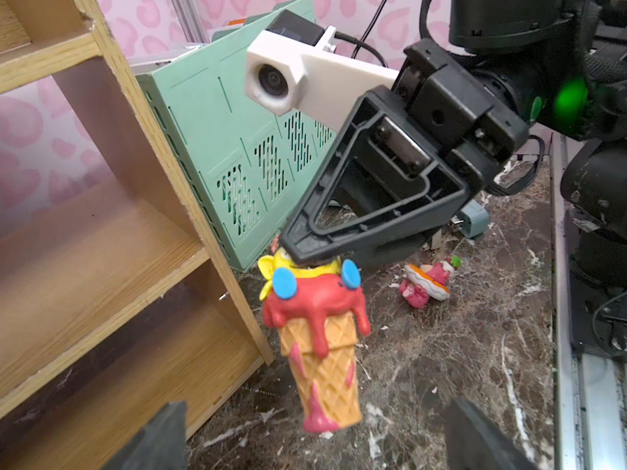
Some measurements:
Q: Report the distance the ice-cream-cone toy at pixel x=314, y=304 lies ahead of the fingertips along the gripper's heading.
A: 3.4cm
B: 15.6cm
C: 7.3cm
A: A
